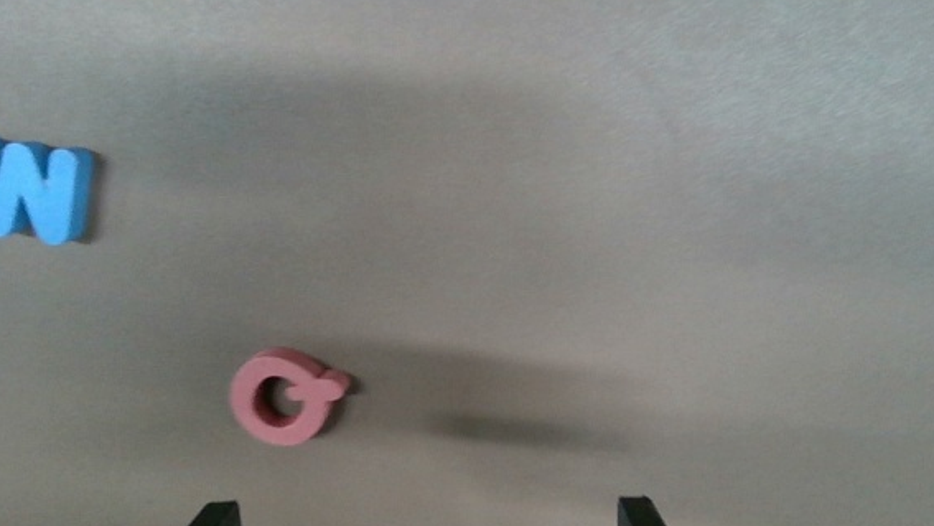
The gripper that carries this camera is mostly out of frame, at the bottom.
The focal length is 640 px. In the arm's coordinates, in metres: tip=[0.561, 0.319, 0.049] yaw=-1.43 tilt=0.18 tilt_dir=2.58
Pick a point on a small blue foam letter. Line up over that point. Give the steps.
Small blue foam letter: at (25, 185)
Going straight down, the gripper lands at: (457, 413)
Error right in the image ~ -0.135 m
Error up in the image ~ 0.078 m
Image right, in the arm's axes = (cos(yaw), sin(yaw)) = (cos(-1.43), sin(-1.43)) = (0.140, -0.990)
Image up, in the arm's axes = (-sin(yaw), cos(yaw)) = (0.990, 0.140)
Move = error right * image right + error up * image up = -0.135 * (0.140, -0.990) + 0.078 * (0.990, 0.140) = (0.058, 0.145) m
Target = tip + move = (0.561, 0.319) + (0.058, 0.145) = (0.619, 0.464) m
Length of the move = sqrt(0.058**2 + 0.145**2) = 0.156 m
Lined up before moving (within 0.02 m)? 0.156 >= 0.02, so no
